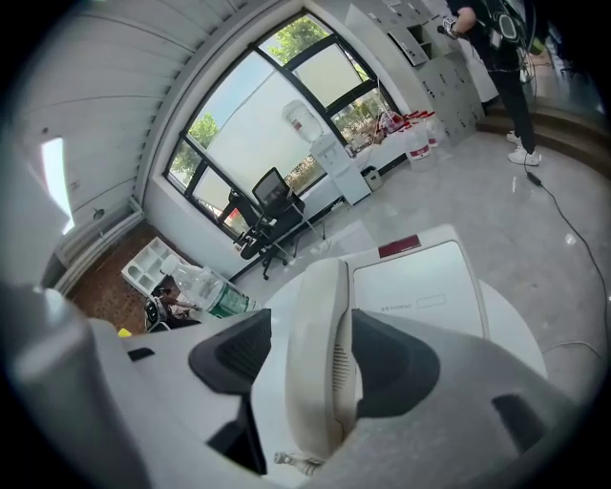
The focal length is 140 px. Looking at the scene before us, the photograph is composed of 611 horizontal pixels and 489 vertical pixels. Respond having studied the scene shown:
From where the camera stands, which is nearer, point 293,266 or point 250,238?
point 293,266

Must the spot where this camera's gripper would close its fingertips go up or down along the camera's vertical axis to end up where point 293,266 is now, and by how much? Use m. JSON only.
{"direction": "down", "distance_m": 0.271}

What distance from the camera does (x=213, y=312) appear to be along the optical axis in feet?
0.711

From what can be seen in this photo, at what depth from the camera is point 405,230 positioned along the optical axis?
1016 millimetres

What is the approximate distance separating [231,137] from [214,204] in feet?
4.342

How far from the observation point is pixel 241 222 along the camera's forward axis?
9.038ft

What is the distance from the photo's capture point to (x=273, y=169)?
5.443 feet

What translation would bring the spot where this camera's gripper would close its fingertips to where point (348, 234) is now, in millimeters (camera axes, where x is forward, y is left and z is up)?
(1366, -441, 122)

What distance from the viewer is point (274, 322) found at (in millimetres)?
282

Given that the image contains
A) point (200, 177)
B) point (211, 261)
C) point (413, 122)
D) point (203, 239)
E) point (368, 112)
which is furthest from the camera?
point (211, 261)

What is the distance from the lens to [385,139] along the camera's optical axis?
150.3 centimetres

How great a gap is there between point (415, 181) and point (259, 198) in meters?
1.885

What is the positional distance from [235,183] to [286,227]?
1449 mm

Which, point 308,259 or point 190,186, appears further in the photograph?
point 190,186

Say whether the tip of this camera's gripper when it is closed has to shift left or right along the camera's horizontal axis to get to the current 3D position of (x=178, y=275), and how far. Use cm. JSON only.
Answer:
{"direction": "left", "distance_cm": 21.4}

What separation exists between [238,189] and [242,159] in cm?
49.3

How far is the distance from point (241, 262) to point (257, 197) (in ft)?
5.209

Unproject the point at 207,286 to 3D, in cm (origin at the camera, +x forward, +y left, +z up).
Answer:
(21.9, 17.5, -7.9)

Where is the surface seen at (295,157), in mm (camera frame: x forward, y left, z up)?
(1999, 179, 1268)

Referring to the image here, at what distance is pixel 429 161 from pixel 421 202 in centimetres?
56.4

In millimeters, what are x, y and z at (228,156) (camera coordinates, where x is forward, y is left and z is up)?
(1973, 1273, 1375)

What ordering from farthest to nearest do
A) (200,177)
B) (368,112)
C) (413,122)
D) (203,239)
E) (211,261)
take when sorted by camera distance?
(211,261) > (203,239) > (200,177) > (368,112) > (413,122)

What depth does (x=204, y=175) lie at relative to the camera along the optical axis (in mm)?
2152

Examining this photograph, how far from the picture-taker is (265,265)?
6.889 ft

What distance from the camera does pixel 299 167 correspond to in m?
2.095

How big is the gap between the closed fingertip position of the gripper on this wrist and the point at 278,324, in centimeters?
20.9

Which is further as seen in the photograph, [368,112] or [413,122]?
[368,112]
